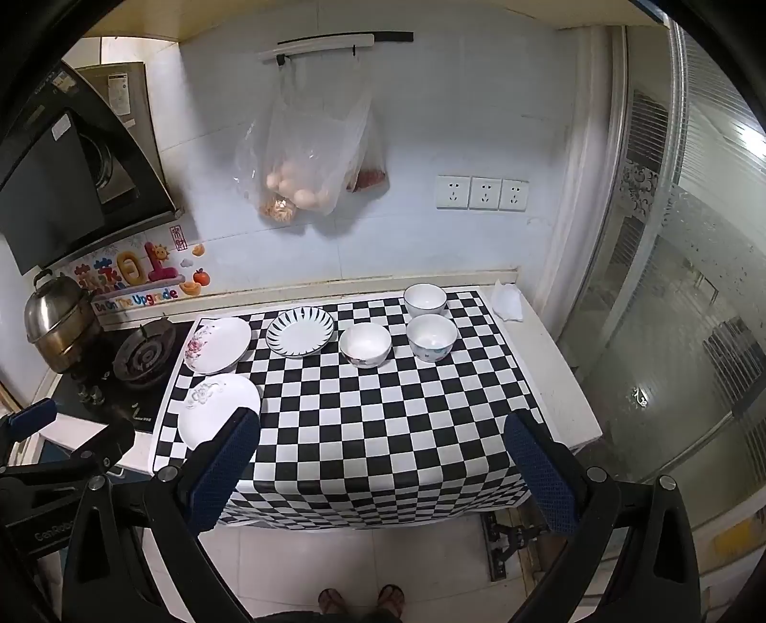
| distant one of the checkered cloth at (x=397, y=442), the patterned plate at (x=299, y=331) | the patterned plate |
| width across the patterned plate at (x=299, y=331) | 182 millimetres |
| 3D dist the gas stove burner at (x=142, y=358) to the patterned plate at (x=299, y=331) | 499 millimetres |
